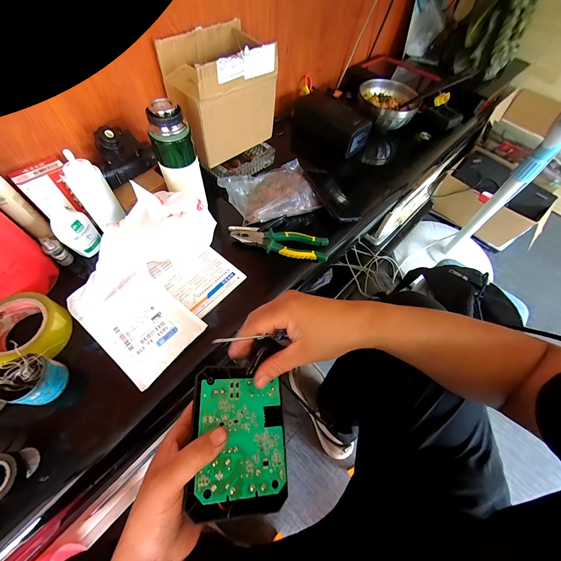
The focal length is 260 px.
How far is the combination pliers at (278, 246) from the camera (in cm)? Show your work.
Edges: (228, 228), (327, 245)
Physical span across the view: about 20.4 cm
Span in the image = sqrt((327 - 228)^2 + (245 - 228)^2) = 100 px
Distance = focal length * physical span / span in the image = 260 * 20.4 / 100 = 53.0 cm
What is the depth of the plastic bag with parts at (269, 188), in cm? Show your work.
Edges: (229, 202), (309, 184)
Physical span across the view: about 17.8 cm
Span in the image = sqrt((309 - 229)^2 + (202 - 184)^2) = 82 px
Distance = focal length * physical span / span in the image = 260 * 17.8 / 82 = 56.4 cm
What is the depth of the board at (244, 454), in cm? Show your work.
Edges: (236, 367), (235, 518)
Physical span across the view: about 15.1 cm
Span in the image = sqrt((236 - 235)^2 + (518 - 367)^2) = 151 px
Distance = focal length * physical span / span in the image = 260 * 15.1 / 151 = 26.0 cm
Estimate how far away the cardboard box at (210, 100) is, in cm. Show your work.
Edges: (200, 26), (238, 155)
Physical span across the view: about 27.4 cm
Span in the image = sqrt((238 - 200)^2 + (155 - 26)^2) = 134 px
Distance = focal length * physical span / span in the image = 260 * 27.4 / 134 = 53.2 cm
